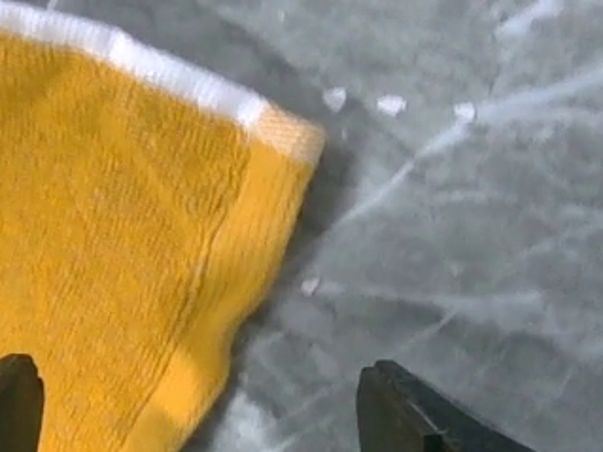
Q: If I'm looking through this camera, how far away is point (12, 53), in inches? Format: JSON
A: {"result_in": 6}
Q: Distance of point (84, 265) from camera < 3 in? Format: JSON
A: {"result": false}
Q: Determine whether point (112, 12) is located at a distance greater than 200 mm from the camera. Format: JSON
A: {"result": false}
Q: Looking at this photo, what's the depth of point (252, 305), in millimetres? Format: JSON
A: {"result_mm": 160}
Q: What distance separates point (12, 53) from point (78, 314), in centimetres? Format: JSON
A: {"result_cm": 6}
